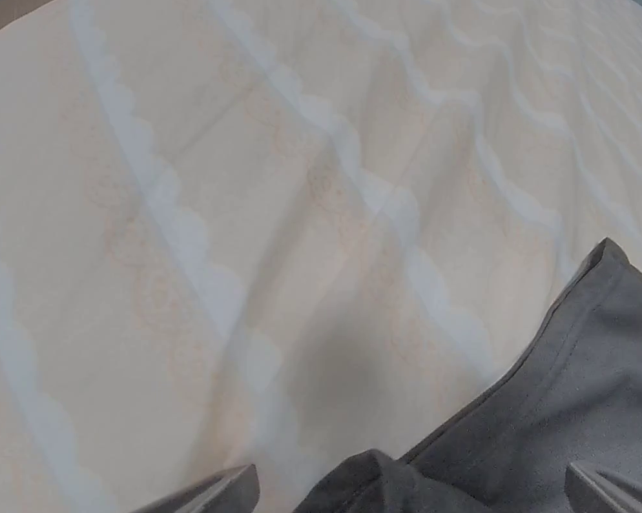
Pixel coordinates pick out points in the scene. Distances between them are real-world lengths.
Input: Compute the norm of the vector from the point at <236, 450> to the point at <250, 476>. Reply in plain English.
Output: The distance from the point at <236, 450> to the point at <250, 476> is 0.014 m.
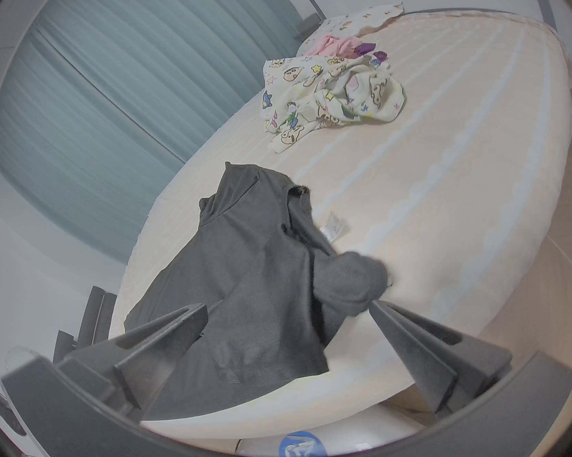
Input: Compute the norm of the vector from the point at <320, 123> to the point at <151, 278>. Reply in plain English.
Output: The distance from the point at <320, 123> to the point at <151, 278> is 0.545 m.
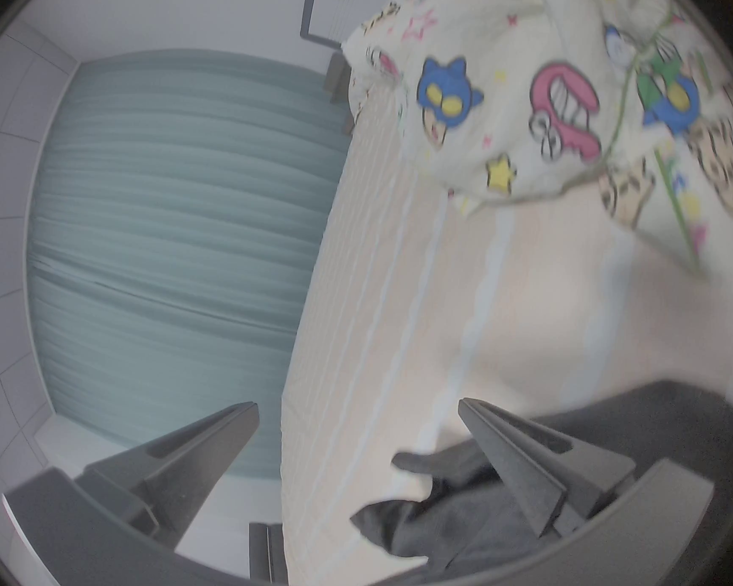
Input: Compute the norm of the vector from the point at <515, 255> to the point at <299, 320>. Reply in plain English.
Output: The distance from the point at <515, 255> to the point at <299, 320> is 1.403 m.
